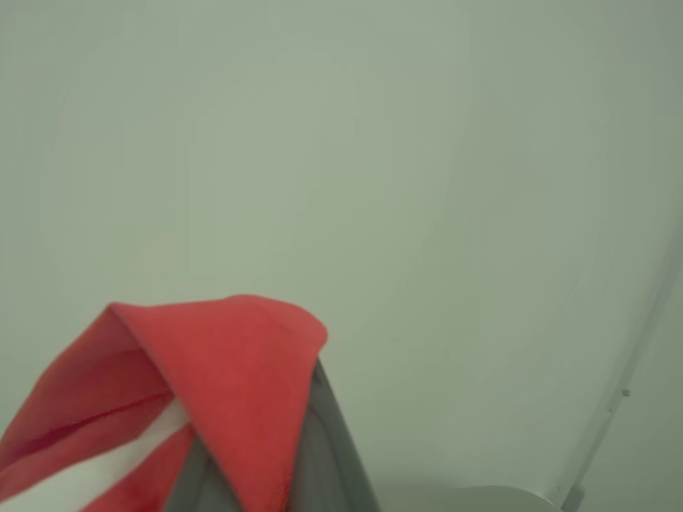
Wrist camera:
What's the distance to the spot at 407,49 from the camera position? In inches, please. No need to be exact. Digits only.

20

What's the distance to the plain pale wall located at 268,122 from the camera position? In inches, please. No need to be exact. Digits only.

19

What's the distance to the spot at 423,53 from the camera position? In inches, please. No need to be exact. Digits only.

21

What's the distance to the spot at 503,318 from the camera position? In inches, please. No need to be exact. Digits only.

29

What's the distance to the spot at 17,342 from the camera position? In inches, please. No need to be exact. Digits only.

17

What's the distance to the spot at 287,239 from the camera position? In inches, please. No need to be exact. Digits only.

21

